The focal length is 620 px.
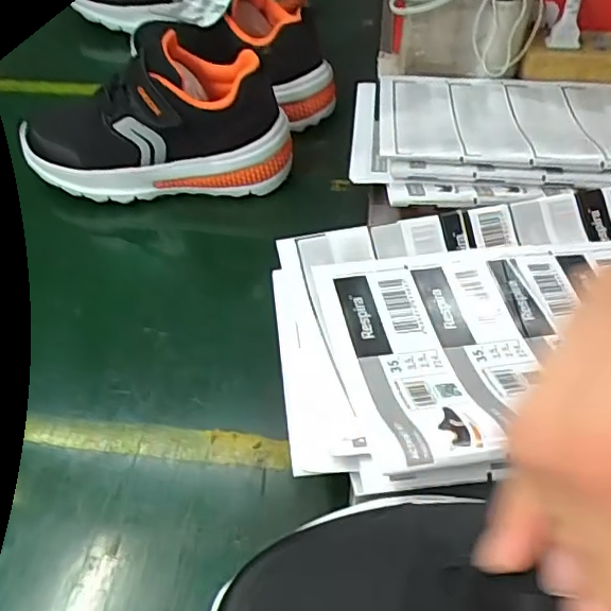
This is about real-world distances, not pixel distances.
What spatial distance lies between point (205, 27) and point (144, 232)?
6.46 inches

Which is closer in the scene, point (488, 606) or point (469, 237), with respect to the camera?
point (488, 606)

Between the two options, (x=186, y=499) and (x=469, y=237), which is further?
(x=469, y=237)

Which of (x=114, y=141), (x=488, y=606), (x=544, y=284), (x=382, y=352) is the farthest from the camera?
(x=114, y=141)

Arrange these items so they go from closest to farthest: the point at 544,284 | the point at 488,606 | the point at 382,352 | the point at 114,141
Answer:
the point at 488,606 < the point at 382,352 < the point at 544,284 < the point at 114,141

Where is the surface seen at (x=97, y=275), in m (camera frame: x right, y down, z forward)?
(-0.168, -0.024, 0.501)

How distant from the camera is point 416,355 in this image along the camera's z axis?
0.981 ft

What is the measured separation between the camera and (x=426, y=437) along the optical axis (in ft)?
0.816

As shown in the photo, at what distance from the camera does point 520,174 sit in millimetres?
395

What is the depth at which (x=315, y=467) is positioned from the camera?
0.893 ft

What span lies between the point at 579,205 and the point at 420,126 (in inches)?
4.68

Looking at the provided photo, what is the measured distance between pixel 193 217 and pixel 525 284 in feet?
0.848

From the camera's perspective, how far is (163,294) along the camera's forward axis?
52.6 cm

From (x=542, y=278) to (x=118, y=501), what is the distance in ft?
0.829

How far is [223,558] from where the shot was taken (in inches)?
11.52

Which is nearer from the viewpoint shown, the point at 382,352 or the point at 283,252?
the point at 382,352

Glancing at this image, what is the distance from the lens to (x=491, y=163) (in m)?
0.394

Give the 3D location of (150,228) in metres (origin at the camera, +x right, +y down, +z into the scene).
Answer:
(-0.121, -0.060, 0.484)

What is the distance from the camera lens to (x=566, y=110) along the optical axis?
1.482 feet

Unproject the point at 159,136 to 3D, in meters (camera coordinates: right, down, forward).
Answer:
(-0.101, -0.118, 0.432)

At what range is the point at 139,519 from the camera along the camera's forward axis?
30.3cm

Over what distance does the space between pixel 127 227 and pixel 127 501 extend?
9.38 inches

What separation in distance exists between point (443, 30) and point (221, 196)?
0.719 ft
